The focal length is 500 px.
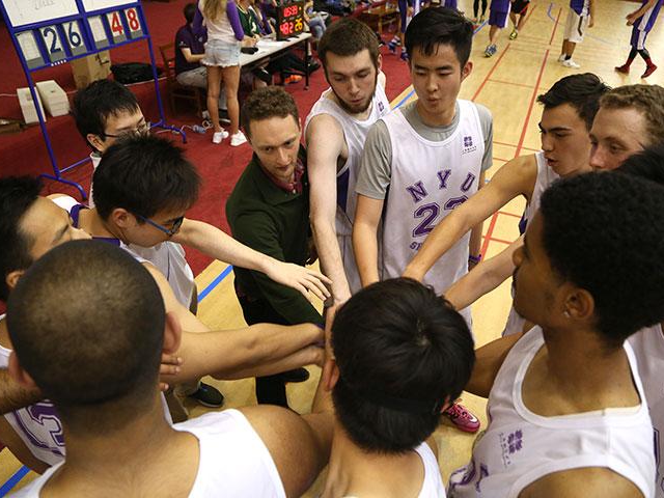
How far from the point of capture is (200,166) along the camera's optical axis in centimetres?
613

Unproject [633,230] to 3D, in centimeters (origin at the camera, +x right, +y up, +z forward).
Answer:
(64, 4, 104)

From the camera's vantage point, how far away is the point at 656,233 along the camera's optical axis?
1.03 m

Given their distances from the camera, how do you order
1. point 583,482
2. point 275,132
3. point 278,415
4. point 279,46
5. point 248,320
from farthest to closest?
point 279,46 > point 248,320 > point 275,132 > point 278,415 > point 583,482

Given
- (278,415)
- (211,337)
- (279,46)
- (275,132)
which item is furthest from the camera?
(279,46)

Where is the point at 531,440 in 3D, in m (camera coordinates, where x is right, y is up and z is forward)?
(0.51, -0.49, 1.26)

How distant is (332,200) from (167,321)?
126 centimetres

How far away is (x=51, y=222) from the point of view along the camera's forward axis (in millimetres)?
1588

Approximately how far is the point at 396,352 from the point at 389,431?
0.63 ft

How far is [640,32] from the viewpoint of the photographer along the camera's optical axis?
890 centimetres

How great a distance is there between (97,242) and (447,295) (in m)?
1.57

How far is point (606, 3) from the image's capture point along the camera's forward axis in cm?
1656

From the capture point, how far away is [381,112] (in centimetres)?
295

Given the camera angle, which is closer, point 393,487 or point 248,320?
point 393,487

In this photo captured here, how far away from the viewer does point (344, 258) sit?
9.21 feet

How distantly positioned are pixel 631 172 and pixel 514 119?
6715 millimetres

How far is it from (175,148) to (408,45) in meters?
1.17

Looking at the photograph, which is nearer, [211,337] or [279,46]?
[211,337]

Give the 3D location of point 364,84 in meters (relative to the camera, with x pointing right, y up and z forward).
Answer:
(0.17, 0.86, 2.59)

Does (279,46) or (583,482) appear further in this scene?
(279,46)

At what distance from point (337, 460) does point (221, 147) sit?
5.90 m

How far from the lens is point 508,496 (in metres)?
1.22

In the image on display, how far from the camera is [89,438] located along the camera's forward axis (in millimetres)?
1020
